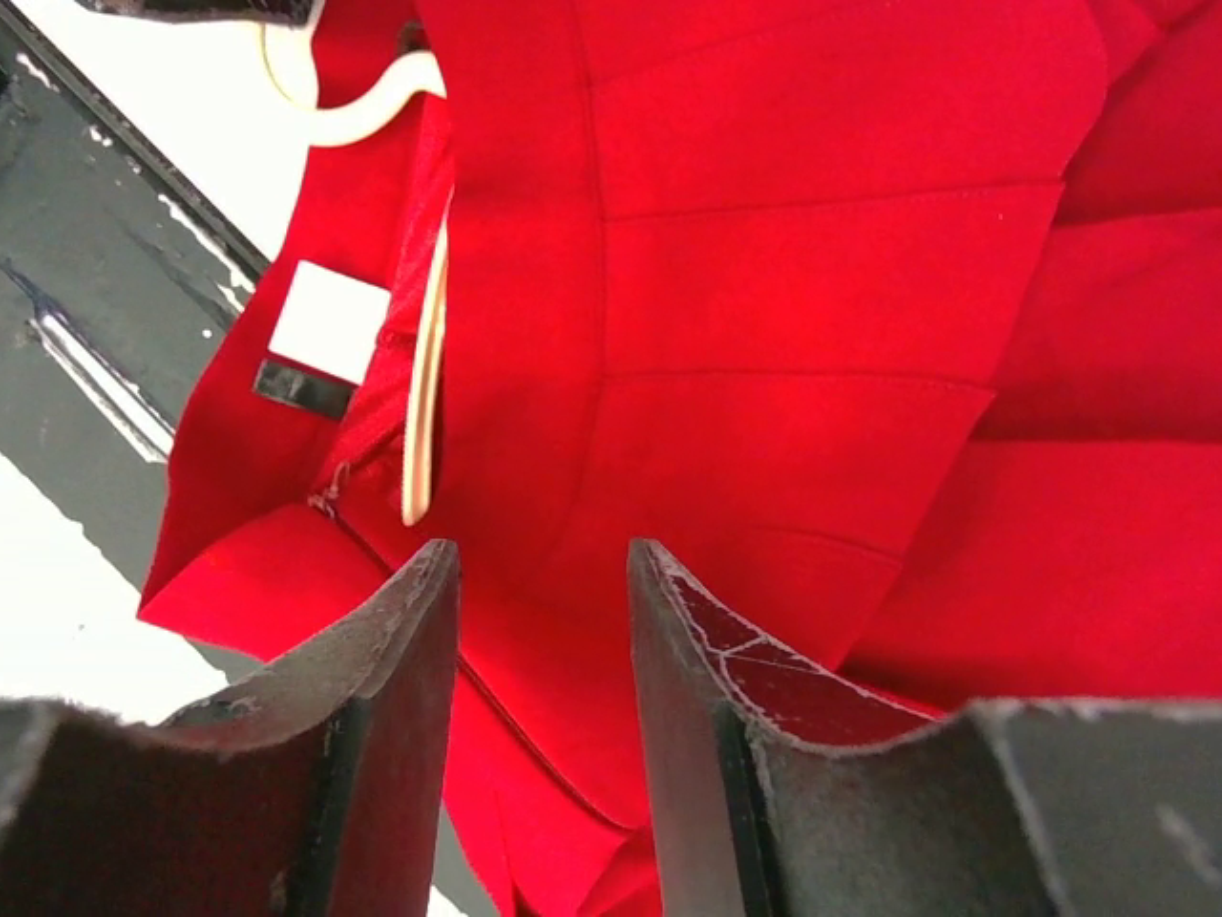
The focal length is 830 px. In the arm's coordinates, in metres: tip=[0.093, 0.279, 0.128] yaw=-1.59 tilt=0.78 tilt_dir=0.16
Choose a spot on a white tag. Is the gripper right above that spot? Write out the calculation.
White tag: pixel (329, 321)
Where the gripper would land: (600, 478)
Offset right in the picture ≈ -0.086 m
Offset up in the picture ≈ 0.047 m
Picture right, in the arm's axes = (cos(yaw), sin(yaw)) = (cos(-1.59), sin(-1.59)) = (-0.019, -1.000)
Picture up, in the arm's axes = (-sin(yaw), cos(yaw)) = (1.000, -0.019)
Move = offset right × picture right + offset up × picture up = -0.086 × (-0.019, -1.000) + 0.047 × (1.000, -0.019) = (0.049, 0.085) m
New position = tip + move = (0.093, 0.279) + (0.049, 0.085) = (0.142, 0.364) m
Length of the move = √(0.049² + 0.085²) = 0.098 m
Lined up (within 0.02 m)? 0.098 ≥ 0.02, so no
